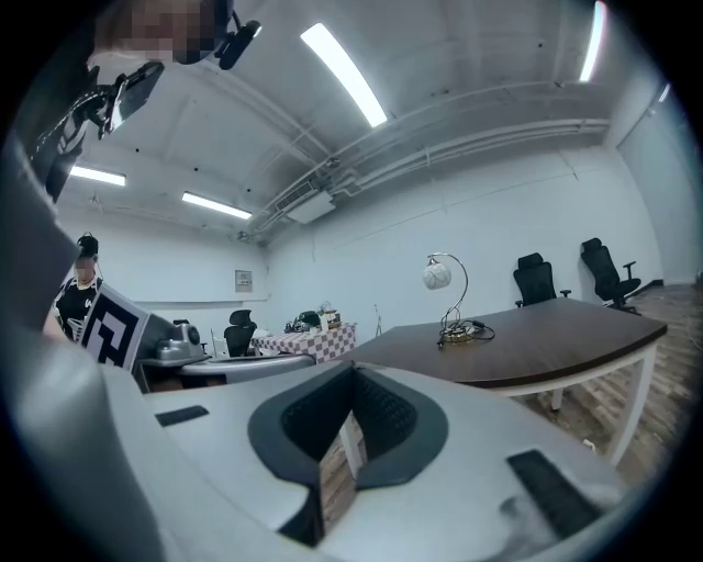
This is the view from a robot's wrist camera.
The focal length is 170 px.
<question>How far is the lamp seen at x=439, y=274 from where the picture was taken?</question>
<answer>65 centimetres</answer>
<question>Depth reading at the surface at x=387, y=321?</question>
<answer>246 centimetres</answer>
